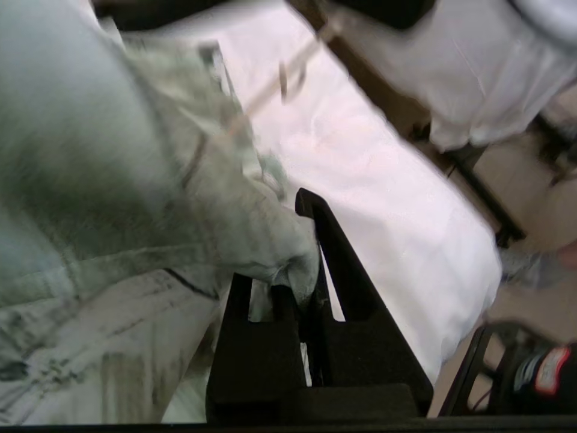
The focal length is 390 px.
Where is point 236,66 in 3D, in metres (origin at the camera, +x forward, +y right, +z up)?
(0.413, -0.057, 0.161)

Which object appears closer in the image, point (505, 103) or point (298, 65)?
point (298, 65)

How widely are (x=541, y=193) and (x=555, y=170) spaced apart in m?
0.169

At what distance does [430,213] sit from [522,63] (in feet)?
1.706

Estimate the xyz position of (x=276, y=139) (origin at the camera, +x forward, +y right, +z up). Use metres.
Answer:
(0.399, -0.014, 0.079)

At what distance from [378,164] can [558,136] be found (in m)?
1.521

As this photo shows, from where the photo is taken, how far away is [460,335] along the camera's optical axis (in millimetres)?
410

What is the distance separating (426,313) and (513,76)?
623 mm

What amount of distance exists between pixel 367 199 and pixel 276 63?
188 millimetres

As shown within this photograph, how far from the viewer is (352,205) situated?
15.37 inches

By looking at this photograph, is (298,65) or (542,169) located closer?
(298,65)

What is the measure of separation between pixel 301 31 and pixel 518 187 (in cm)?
136.6

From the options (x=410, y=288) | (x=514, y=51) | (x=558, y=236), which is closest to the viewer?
(x=410, y=288)

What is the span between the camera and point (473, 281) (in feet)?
1.422

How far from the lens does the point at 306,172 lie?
0.398 meters

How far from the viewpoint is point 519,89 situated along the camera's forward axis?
2.658ft

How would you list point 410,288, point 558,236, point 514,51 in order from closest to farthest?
point 410,288 → point 514,51 → point 558,236

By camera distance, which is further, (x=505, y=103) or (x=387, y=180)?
(x=505, y=103)

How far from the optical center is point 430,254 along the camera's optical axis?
39.5 cm

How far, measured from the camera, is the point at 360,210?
15.30 inches

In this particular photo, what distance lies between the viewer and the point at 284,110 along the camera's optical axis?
1.377 ft

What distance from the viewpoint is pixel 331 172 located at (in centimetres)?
41.2

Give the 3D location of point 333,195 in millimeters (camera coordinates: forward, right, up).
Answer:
(394, 43, 21)
